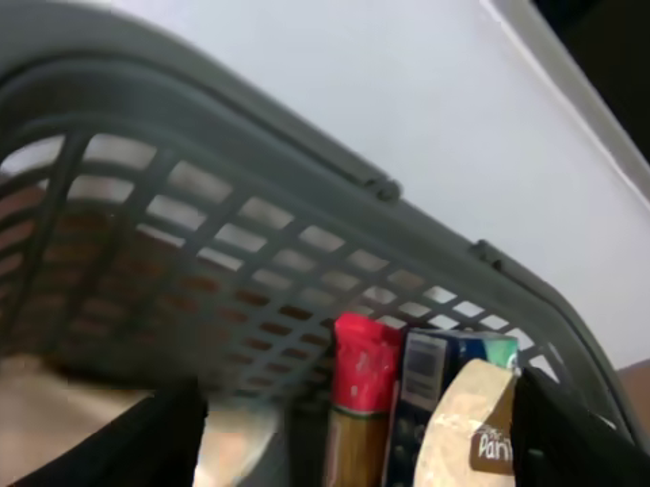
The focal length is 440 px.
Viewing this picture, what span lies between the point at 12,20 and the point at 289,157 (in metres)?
0.108

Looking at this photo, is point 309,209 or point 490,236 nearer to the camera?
point 309,209

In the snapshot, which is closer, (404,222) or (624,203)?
(404,222)

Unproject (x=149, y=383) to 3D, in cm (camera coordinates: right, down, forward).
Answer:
(-13.2, 10.5, 33.0)

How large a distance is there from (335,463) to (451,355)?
0.117 meters

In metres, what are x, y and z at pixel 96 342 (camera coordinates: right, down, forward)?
(-0.145, 0.063, 0.280)

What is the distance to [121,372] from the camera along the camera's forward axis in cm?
31.2

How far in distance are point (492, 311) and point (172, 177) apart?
0.809ft

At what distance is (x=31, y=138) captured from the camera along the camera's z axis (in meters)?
0.140

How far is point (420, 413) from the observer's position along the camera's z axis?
28.1 centimetres

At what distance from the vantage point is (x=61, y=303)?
238mm

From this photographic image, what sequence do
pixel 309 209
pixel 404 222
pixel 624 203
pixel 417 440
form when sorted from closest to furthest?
pixel 309 209 < pixel 404 222 < pixel 417 440 < pixel 624 203

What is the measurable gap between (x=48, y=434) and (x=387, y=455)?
0.724ft

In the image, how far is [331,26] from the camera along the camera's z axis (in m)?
0.302

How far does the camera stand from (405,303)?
1.009 ft

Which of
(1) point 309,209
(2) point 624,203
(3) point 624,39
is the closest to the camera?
(1) point 309,209

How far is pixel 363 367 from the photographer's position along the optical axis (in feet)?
1.036

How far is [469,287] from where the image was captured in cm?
30.1

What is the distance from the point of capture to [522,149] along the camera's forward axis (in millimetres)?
398

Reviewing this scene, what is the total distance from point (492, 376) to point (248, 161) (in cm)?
19.0

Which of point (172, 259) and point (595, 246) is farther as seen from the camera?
point (595, 246)

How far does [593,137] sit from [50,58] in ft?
1.430

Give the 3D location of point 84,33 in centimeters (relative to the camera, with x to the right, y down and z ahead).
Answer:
(-7.5, -6.6, 13.7)
